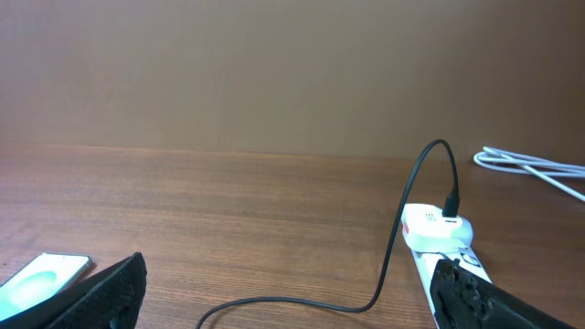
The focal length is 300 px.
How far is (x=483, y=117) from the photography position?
57.3 centimetres

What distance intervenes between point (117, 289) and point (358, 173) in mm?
519

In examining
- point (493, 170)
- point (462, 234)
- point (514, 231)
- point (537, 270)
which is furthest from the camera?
point (493, 170)

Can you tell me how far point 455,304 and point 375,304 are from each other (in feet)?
0.81

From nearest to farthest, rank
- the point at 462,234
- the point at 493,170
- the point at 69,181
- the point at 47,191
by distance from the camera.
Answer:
the point at 462,234 → the point at 47,191 → the point at 69,181 → the point at 493,170

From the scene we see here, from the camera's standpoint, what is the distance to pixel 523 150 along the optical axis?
596 millimetres

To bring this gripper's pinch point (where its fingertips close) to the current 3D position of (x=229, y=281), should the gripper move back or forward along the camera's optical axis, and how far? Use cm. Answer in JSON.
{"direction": "forward", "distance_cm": 23.4}

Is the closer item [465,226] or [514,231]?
[465,226]

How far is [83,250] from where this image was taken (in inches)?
14.61

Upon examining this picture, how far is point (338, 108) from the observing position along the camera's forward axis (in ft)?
1.95

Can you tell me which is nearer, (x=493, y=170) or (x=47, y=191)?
(x=47, y=191)

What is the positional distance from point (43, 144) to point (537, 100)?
3.472 ft

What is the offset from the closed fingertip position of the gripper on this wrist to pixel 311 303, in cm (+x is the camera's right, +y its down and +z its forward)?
(2.3, 10.8, 20.7)

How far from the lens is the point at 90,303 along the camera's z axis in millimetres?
69

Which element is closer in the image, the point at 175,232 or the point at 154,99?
the point at 175,232

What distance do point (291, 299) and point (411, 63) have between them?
46.0cm

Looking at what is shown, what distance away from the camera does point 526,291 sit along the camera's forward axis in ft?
1.03

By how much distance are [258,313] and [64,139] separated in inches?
26.25

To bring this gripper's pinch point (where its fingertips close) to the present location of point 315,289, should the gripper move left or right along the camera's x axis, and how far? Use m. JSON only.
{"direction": "right", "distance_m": 0.029}

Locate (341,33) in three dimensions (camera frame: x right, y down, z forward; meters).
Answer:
(0.094, -0.235, 0.532)

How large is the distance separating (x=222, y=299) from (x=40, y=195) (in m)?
0.40

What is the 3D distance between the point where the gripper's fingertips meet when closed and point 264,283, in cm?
25.2

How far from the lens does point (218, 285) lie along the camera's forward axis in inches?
12.70

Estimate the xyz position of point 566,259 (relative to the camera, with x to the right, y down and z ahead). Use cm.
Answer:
(34.0, 11.7, 36.1)

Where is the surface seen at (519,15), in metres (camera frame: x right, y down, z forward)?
(0.386, -0.250, 0.493)

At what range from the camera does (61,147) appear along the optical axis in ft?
2.22

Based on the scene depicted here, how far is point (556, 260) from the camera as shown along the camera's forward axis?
35.9cm
